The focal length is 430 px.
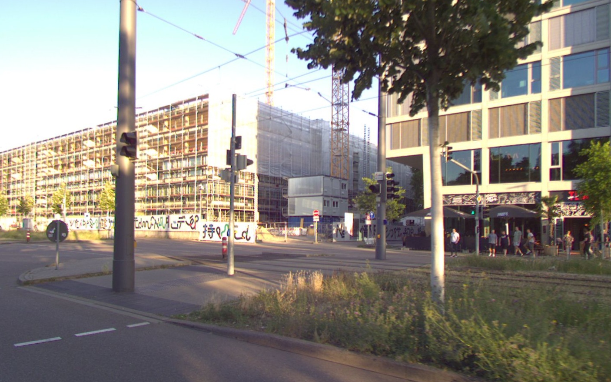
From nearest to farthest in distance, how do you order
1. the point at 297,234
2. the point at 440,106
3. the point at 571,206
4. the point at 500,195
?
the point at 440,106
the point at 571,206
the point at 500,195
the point at 297,234

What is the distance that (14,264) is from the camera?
13.9m

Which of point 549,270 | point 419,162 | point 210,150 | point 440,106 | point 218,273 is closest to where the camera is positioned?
point 440,106

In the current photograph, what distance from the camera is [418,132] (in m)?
41.5

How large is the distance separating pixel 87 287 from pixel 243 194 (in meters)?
60.6

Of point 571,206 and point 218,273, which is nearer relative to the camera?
point 218,273

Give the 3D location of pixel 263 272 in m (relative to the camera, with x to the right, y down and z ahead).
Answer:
(-1.20, 2.24, 12.20)

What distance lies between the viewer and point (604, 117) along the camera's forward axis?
33.7 meters

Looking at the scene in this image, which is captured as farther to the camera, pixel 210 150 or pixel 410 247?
pixel 210 150

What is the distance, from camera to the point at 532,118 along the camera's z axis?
36.3 m

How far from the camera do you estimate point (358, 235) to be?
5068 centimetres

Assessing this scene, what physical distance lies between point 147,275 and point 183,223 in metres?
41.1

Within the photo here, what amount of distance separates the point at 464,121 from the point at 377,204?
10.1 metres

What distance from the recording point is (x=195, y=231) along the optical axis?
1922 inches

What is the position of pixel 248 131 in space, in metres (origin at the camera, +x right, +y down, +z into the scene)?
(-9.19, -9.24, 68.96)

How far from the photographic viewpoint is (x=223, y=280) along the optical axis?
10119mm

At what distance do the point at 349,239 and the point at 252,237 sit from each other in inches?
458

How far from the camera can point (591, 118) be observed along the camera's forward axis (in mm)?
34217

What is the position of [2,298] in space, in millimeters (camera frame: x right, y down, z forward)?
(-5897, 2015, 7837)

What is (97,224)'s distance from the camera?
68143mm

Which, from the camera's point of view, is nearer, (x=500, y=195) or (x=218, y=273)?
(x=218, y=273)

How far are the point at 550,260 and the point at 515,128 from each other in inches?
985

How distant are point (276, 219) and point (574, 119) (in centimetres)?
4997
